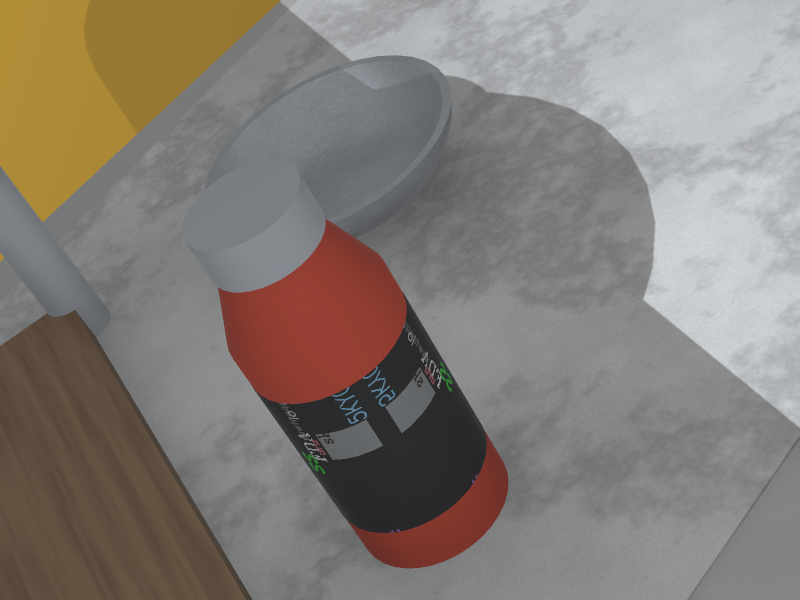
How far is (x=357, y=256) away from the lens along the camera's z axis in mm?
384

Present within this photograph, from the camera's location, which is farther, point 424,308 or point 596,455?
point 424,308

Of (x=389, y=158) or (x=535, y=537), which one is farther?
(x=389, y=158)

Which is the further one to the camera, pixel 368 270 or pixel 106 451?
pixel 106 451

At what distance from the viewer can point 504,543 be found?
0.418 m

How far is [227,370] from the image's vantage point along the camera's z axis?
1.702ft

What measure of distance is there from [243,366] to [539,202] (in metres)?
0.155

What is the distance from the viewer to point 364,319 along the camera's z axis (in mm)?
379

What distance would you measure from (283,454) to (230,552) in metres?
0.035

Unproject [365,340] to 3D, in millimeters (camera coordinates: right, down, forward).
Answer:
(-8, 9, 380)

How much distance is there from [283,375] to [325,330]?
1.5 cm

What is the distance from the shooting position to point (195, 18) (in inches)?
40.29

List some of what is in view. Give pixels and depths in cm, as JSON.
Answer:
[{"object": "bottle", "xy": [346, 368], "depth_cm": 38.1}]

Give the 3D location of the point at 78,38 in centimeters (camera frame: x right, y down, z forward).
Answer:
(-18.8, -15.3, 97.4)

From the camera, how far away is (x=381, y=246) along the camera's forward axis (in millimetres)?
531

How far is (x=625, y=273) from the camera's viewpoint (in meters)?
0.471

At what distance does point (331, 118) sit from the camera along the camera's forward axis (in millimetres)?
579
